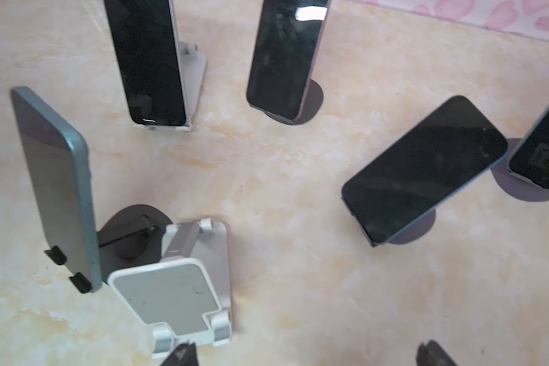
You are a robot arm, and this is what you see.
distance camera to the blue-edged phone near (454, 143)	275 mm
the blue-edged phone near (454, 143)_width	69 mm
